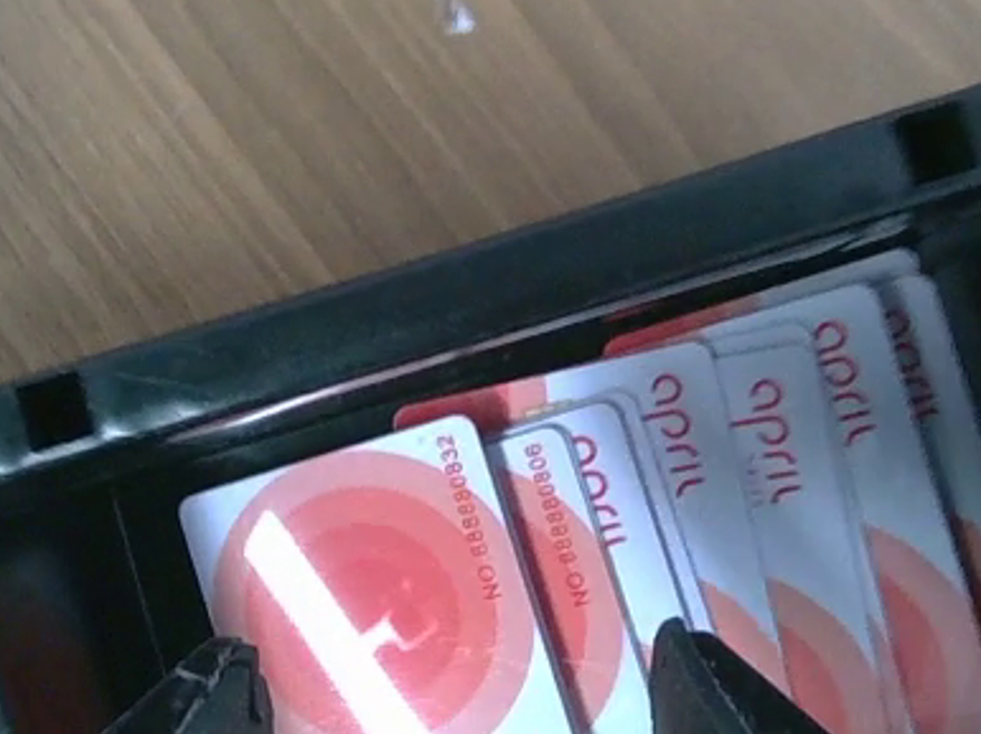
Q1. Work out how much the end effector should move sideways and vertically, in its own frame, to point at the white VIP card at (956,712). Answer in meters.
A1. The alignment correction needed for the white VIP card at (956,712) in the gripper's own frame is 0.077 meters right and 0.047 meters down.

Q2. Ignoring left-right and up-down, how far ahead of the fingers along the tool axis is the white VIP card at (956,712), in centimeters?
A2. Roughly 4.1 centimeters.

